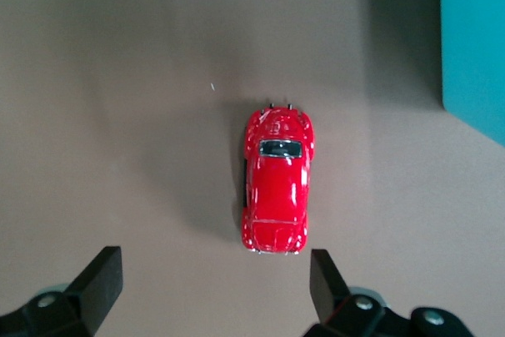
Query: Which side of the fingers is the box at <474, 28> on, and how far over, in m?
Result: Something like 0.127 meters right.
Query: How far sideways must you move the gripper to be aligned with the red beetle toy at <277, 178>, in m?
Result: Just about 0.034 meters right.
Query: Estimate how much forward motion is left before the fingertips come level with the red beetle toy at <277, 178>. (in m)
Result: Still 0.039 meters.
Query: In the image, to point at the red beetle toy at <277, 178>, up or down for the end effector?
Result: Shift up.
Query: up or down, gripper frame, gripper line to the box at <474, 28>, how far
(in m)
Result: About 0.114 meters up.
